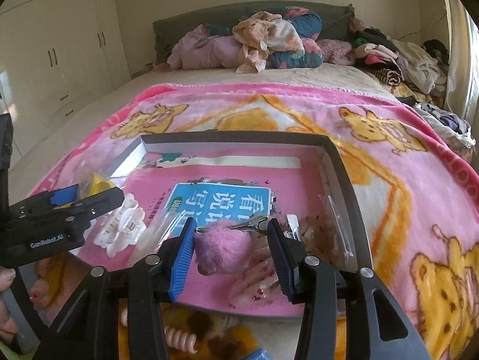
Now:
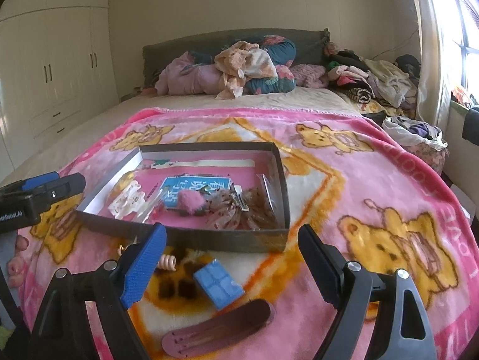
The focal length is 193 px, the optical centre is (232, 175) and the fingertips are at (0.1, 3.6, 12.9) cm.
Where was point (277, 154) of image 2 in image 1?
[334, 154]
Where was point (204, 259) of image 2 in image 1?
[239, 334]
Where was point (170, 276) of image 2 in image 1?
[189, 356]
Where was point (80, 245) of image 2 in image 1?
[67, 284]
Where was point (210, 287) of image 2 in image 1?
out of view
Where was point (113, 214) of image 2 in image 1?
[103, 248]
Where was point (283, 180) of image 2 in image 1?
[351, 199]
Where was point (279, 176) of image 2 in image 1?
[342, 191]
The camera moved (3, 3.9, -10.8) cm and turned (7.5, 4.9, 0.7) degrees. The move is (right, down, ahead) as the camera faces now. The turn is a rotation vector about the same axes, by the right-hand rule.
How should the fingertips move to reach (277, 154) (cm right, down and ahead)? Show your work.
Same point in image 1: (334, 154)
Lens distortion: too large to triangulate
Depth by eye ≈ 33.4 cm
Right of the camera ≈ 8.0 cm
Down from the camera ≈ -3.6 cm
Offset = (right, down, depth) - fingertips = (8.0, -3.6, 33.4) - (0.1, 3.6, 12.9) = (7.9, -7.2, 20.5) cm
Would the fingertips close on that exact spot? no
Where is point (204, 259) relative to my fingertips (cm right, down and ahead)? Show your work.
Same point in image 1: (239, 334)
Lens distortion: too large to triangulate
Depth by eye ≈ 20.1 cm
Right of the camera ≈ -3.1 cm
Down from the camera ≈ 9.5 cm
Offset = (right, down, depth) - fingertips = (-3.1, 9.5, 20.1) - (0.1, 3.6, 12.9) = (-3.2, 5.9, 7.2) cm
Would the fingertips close on that exact spot? no
